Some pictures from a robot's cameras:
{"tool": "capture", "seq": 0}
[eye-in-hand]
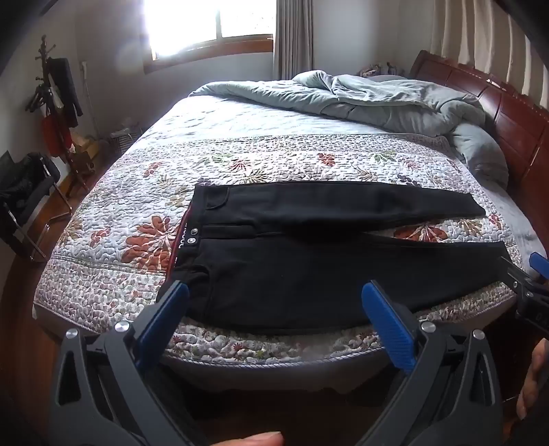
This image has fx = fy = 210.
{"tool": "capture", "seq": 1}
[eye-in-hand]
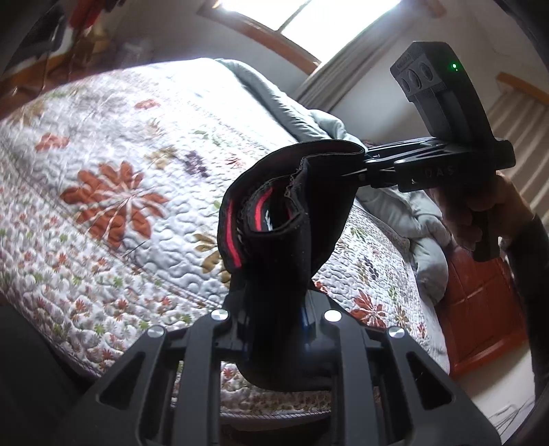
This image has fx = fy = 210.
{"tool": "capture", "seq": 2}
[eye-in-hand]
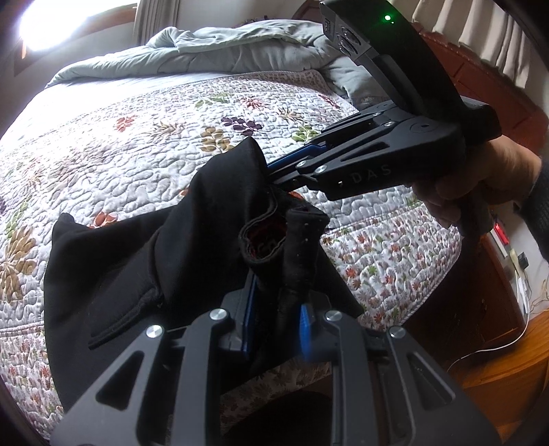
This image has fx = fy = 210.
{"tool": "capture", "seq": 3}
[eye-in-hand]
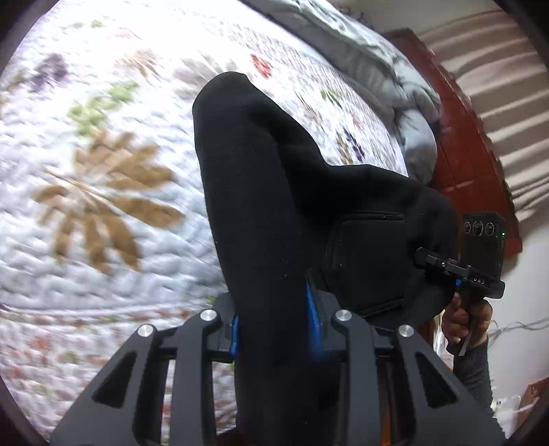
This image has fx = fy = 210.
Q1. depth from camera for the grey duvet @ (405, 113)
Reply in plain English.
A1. The camera is 72.3 centimetres from the grey duvet @ (405, 113).

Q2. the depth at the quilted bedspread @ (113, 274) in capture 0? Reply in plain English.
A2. Maybe 34.3 centimetres.

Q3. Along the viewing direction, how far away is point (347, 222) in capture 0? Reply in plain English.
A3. Around 42.1 centimetres.

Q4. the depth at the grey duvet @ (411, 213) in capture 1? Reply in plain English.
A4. Maybe 97.6 centimetres.

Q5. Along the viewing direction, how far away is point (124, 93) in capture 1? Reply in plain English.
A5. It's 39.9 centimetres away.

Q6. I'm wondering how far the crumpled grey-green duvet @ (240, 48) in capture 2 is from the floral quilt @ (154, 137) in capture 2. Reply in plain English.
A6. Looks like 57.9 centimetres.

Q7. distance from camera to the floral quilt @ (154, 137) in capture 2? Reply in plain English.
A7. The floral quilt @ (154, 137) in capture 2 sits about 31.4 centimetres away.

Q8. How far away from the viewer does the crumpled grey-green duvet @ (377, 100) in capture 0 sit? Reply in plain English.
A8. It's about 81.6 centimetres away.

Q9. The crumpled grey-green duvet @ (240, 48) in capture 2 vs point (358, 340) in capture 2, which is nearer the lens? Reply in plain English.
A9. point (358, 340) in capture 2

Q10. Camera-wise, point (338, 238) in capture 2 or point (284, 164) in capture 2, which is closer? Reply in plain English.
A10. point (284, 164) in capture 2

